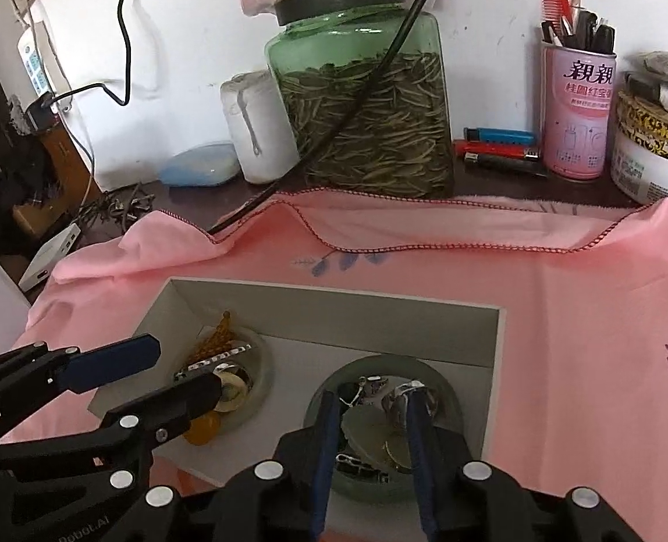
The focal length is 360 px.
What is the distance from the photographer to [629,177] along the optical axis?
21.5cm

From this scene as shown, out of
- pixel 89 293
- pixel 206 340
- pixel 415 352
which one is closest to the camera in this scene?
pixel 415 352

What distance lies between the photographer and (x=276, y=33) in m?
0.309

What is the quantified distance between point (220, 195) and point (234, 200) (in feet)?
0.108

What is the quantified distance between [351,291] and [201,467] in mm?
120

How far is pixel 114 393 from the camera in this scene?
160 mm

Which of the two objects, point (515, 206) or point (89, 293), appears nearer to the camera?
point (515, 206)

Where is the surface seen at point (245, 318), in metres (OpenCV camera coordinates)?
(-0.051, 0.026, 0.199)

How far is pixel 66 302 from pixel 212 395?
0.290 metres

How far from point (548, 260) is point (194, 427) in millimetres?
220

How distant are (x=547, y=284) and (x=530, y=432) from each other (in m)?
0.090

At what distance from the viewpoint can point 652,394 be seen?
0.114 meters

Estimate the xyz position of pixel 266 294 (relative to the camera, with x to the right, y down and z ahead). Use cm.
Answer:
(-3.4, 1.1, 17.7)

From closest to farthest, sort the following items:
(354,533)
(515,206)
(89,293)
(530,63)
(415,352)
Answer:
(354,533), (415,352), (515,206), (530,63), (89,293)

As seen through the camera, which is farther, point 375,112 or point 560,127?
point 560,127

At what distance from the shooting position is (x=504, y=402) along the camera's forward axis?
0.141m

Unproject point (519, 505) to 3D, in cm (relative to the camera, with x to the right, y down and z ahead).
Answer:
(3.6, 4.6, 5.2)

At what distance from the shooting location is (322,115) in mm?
221

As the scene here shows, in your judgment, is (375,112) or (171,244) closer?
(375,112)

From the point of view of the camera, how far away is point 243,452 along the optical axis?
0.157 metres

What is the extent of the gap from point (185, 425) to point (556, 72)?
0.321 metres

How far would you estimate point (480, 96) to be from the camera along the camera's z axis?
0.294 m

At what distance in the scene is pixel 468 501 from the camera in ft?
0.199
